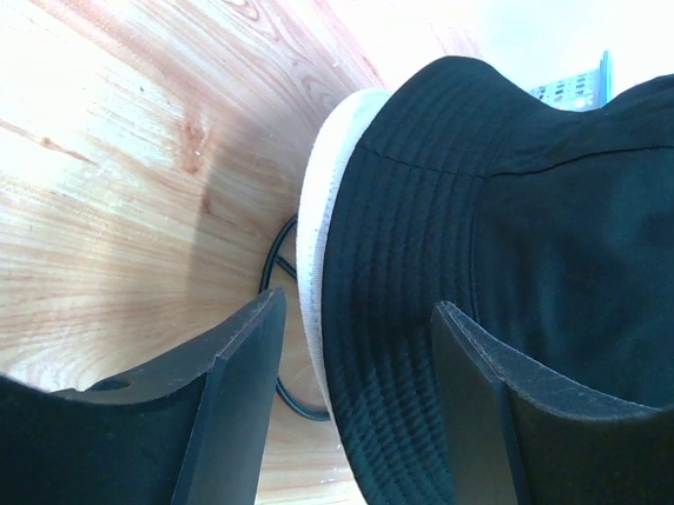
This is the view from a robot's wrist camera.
<question>What depth would a depth sensor at the camera report for pixel (599,32) in metres? A rough figure will do.</question>
<answer>0.67 m.</answer>
<question>When you look at this picture and think about how far things are from the camera, which would you say is nearer, pixel (110,103) or pixel (449,291)?</question>
<answer>Pixel (449,291).</answer>
<question>Estimate the distance between the camera and pixel (524,213). Measure in metres. A rough figure will do.</question>
<answer>0.17 m.</answer>
<question>Is pixel (298,386) nearer to the point the photo was taken from than pixel (390,195)?</question>
<answer>No.</answer>
<question>In this picture, how far from the camera is pixel (388,171) in metres? A rough figure will do.</question>
<answer>0.18 m.</answer>
<question>How far is pixel (524,213) from pixel (298,386) in metres? A rough figure will do.</question>
<answer>0.18 m.</answer>
